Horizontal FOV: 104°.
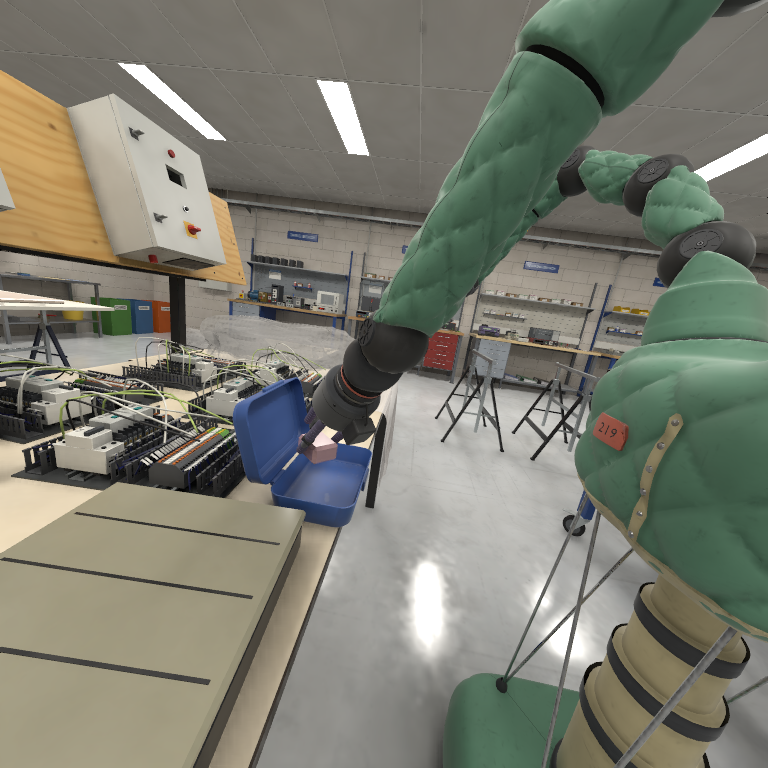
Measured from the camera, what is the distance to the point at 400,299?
11.16 inches

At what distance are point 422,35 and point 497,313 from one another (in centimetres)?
417.4

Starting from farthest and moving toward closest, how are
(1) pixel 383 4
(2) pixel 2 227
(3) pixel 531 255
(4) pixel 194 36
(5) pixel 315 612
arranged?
(3) pixel 531 255, (4) pixel 194 36, (1) pixel 383 4, (5) pixel 315 612, (2) pixel 2 227

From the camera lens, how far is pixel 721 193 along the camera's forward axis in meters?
3.298

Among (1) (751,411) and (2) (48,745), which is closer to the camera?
(2) (48,745)

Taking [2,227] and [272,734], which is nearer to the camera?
[2,227]

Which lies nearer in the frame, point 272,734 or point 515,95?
point 515,95

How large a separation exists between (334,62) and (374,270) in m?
3.399

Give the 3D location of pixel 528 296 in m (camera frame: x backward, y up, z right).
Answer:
(-5.345, 1.564, 2.582)

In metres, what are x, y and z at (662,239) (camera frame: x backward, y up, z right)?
(-0.553, 0.267, 0.515)

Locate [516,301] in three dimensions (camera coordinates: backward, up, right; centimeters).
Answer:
(-547.5, 151.0, 242.6)

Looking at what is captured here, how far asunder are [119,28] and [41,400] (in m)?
3.397

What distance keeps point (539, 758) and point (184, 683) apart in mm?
869

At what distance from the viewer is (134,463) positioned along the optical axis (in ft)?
1.594

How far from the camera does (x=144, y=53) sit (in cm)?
245.9

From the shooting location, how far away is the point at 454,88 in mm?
2353

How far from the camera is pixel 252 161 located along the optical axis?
4218 mm

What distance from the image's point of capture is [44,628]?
0.234m

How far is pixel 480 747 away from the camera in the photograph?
645 millimetres

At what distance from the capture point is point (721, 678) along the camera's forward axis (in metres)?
0.425

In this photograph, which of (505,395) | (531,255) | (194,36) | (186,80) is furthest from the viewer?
(531,255)

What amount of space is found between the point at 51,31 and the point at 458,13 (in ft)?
10.458

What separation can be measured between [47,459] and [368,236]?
5.780 metres
